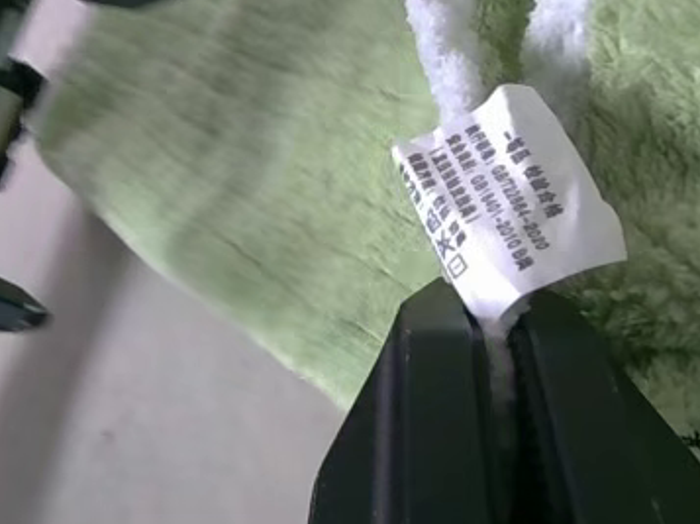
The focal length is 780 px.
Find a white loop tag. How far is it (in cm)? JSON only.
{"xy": [514, 218], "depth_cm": 8.1}
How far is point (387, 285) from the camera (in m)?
0.136
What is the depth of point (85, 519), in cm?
21.5
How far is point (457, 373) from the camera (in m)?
0.070
